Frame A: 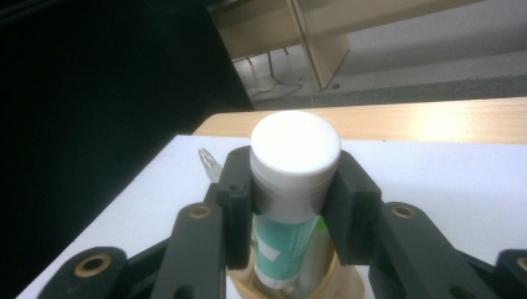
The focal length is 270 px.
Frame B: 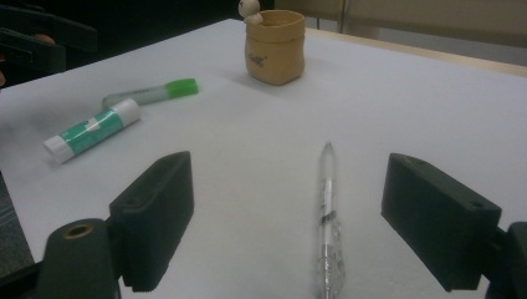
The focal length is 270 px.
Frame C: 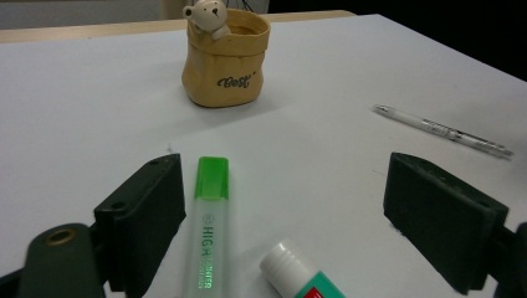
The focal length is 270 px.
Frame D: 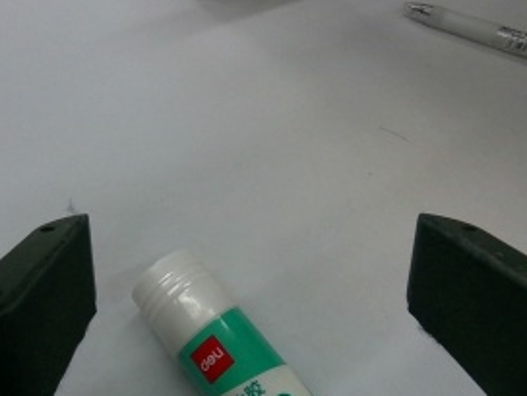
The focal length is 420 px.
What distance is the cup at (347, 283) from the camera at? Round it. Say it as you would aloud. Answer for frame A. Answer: sixteen centimetres
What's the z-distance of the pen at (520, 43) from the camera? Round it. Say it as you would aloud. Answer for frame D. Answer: twenty-six centimetres
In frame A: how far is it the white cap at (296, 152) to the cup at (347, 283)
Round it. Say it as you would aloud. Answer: twelve centimetres
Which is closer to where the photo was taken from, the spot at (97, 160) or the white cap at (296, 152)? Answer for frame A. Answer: the white cap at (296, 152)
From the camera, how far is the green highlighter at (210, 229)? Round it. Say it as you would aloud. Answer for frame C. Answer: seventeen centimetres
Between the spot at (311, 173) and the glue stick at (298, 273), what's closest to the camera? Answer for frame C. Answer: the glue stick at (298, 273)
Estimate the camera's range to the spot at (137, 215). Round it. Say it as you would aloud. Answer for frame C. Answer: six centimetres
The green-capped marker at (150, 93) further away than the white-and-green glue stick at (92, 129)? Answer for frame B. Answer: yes
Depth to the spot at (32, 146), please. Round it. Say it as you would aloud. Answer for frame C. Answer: twenty-one centimetres
